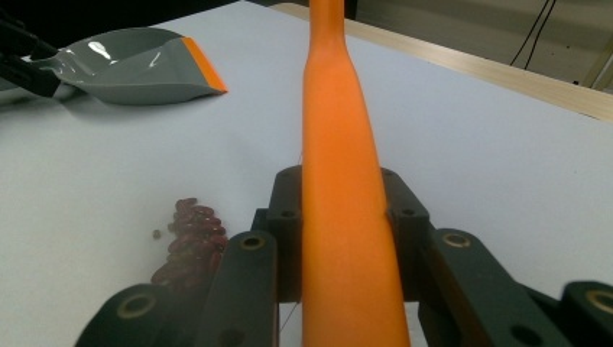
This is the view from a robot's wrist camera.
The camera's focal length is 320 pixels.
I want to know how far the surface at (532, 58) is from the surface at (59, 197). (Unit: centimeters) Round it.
146 centimeters

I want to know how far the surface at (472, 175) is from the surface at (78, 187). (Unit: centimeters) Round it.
29 centimeters

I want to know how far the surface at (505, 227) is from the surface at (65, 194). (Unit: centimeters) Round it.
30 centimeters

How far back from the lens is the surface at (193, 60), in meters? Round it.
0.37 meters

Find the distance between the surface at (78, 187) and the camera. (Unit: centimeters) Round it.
23 centimeters

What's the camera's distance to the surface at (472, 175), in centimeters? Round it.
22 centimeters

